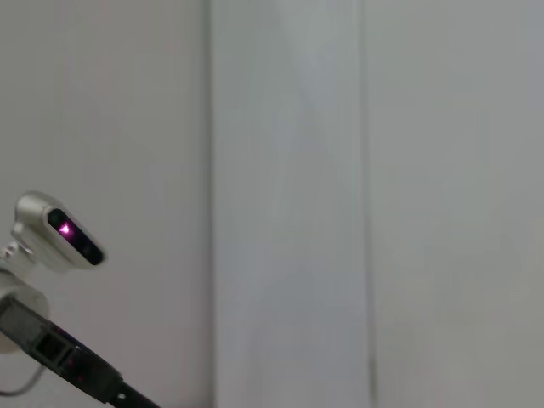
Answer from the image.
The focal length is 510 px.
distance from camera to the spot at pixel <452, 154>?
A: 1684 mm
B: 475 mm
C: 894 mm
B
Report the depth value at the spot at pixel <297, 249>.
A: 1163 mm
B: 695 mm
B
The spot at pixel <440, 364> to the spot at pixel <495, 111>, how far?
A: 240 mm
B: 972 mm
C: 382 mm
D: 609 mm
A
What's the straight distance from the spot at pixel <207, 182> over to the spot at pixel <452, 154>?
A: 550 mm
B: 366 mm
A
Of the two, the spot at pixel <501, 123> and the spot at pixel <207, 182>, which is closest to the camera?
A: the spot at pixel <501, 123>
B: the spot at pixel <207, 182>
A
From where the camera is, is the spot at pixel <495, 111> the more distant one compared to the spot at pixel <173, 93>?
A: Yes
B: No
B
Can you tell how far the spot at pixel <440, 364> is from the camera?
A: 496 mm
B: 855 mm
C: 1475 mm
A
